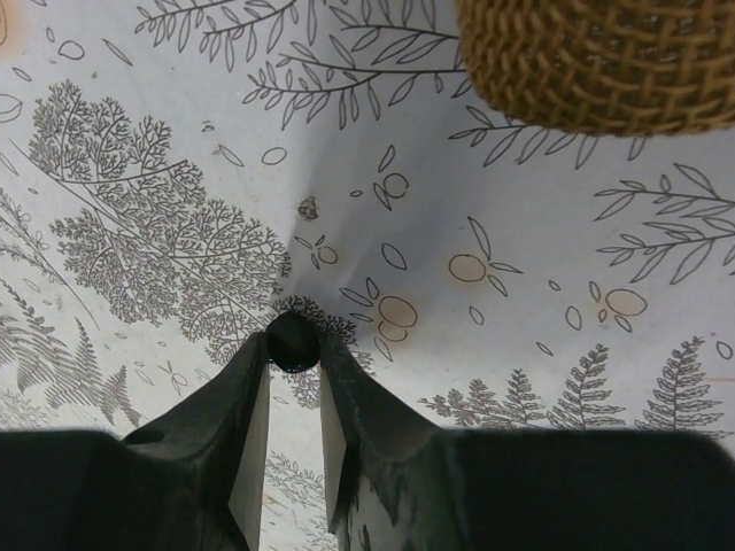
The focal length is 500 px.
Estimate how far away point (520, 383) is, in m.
0.13
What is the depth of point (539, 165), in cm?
9.8
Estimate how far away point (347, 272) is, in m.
0.13
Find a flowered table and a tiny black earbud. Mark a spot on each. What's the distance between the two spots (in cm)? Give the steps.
Flowered table: at (149, 241), depth ≈ 15.8 cm
Tiny black earbud: at (293, 339), depth ≈ 14.8 cm
Gap in the image plane ≈ 5.5 cm
Depth gap = 15.8 - 14.8 = 1.0 cm
Straight-line distance = √(gap in the image plane² + depth gap²) = √(5.5² + 1.0²) = 5.6 cm
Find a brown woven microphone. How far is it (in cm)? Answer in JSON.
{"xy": [627, 57], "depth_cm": 5.2}
